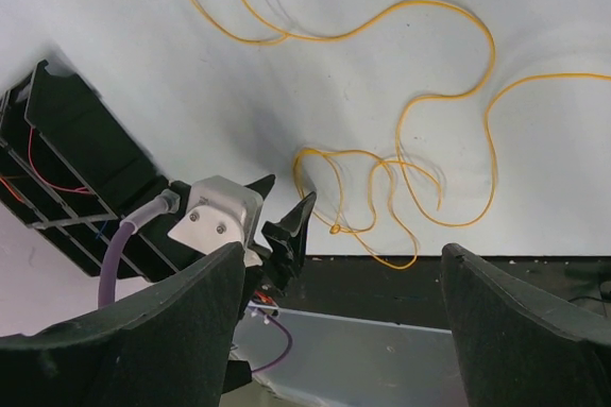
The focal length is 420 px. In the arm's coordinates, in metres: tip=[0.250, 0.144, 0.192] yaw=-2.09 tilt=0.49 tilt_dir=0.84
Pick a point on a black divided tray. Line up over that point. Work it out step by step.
Black divided tray: at (81, 148)
Going straight down, the gripper lands at: (473, 53)
Error right in the picture ≈ -0.391 m
Error up in the picture ≈ -0.165 m
Picture right, in the arm's axes = (cos(yaw), sin(yaw)) = (cos(-2.09), sin(-2.09)) = (-0.496, -0.868)
Picture up, in the arm's axes = (-sin(yaw), cos(yaw)) = (0.868, -0.496)
Move = error right × picture right + error up × picture up = -0.391 × (-0.496, -0.868) + (-0.165) × (0.868, -0.496) = (0.051, 0.421) m
Target = tip + move = (0.250, 0.144) + (0.051, 0.421) = (0.301, 0.565) m
Distance to move = √(0.051² + 0.421²) = 0.424 m
Lined up before the move (within 0.02 m)? 0.424 ≥ 0.02, so no
